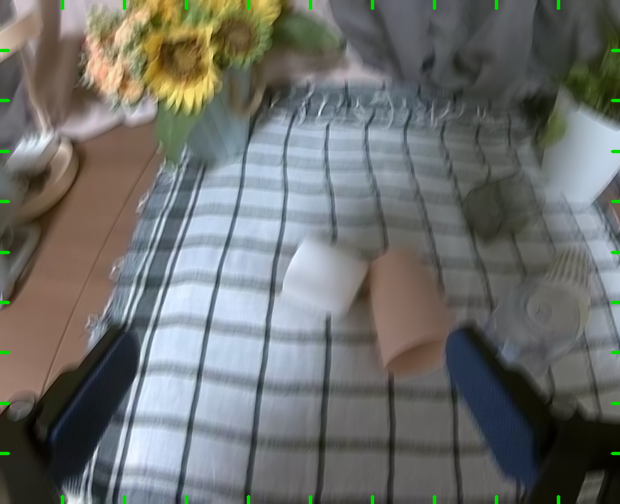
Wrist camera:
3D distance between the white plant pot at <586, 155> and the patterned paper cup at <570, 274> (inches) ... 7.9
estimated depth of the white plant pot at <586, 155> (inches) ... 15.4
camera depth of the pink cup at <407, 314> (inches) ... 11.7
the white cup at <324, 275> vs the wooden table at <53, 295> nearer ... white cup
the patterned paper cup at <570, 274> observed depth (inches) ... 12.3
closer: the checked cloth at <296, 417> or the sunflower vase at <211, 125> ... checked cloth
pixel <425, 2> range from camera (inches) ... 16.8
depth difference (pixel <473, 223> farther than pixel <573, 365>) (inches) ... 4.1
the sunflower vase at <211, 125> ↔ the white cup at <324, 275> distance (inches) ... 10.4
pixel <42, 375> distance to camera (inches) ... 12.6
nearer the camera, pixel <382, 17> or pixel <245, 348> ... pixel <245, 348>
